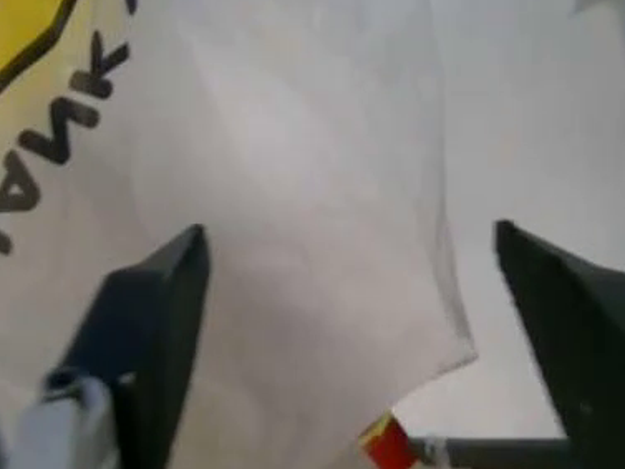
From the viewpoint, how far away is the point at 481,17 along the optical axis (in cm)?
38.2

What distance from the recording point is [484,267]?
0.53 meters

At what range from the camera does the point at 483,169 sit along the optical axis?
0.46 m

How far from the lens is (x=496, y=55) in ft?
1.27

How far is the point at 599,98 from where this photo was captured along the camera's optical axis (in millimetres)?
347

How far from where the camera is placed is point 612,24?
0.32 metres

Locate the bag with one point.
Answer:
(269,151)

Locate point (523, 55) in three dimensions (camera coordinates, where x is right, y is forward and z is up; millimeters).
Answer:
(143, 372, 91)

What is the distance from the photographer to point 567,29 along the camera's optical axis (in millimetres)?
338

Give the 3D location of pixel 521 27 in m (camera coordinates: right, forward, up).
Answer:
(0.138, 0.362, 0.103)

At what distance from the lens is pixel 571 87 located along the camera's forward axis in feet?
1.17
